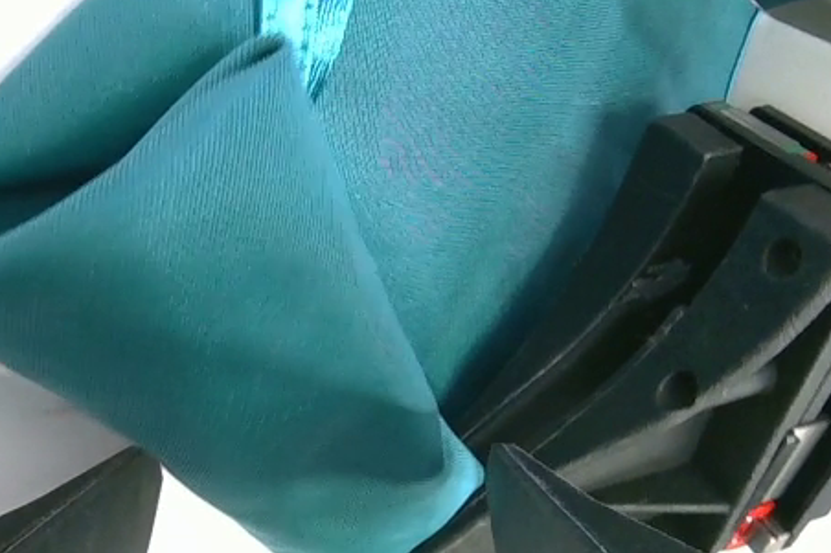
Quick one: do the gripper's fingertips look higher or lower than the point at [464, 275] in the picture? lower
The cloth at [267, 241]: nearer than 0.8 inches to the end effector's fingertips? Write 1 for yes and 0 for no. 0
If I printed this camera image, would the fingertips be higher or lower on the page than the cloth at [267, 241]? lower
